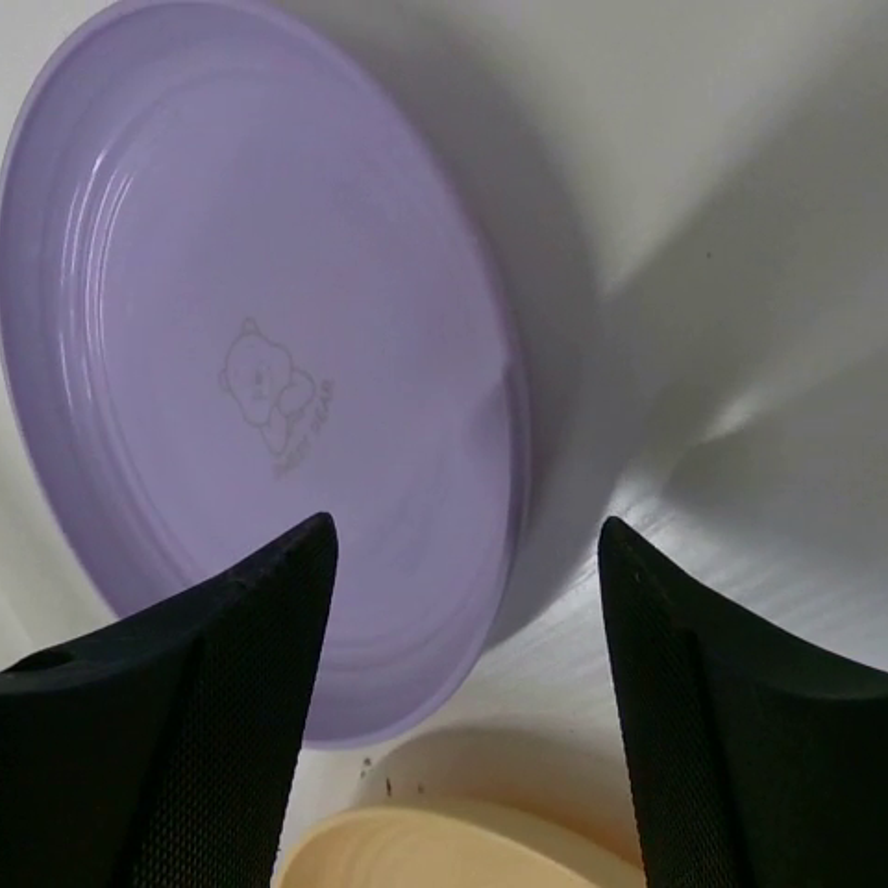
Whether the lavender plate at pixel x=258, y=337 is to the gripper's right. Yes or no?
no

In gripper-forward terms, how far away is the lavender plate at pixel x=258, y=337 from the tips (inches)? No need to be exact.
3

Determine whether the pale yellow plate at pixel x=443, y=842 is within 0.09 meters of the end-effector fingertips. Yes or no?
no

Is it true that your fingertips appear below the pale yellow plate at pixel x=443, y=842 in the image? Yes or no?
no

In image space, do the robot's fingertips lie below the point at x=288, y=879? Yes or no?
no

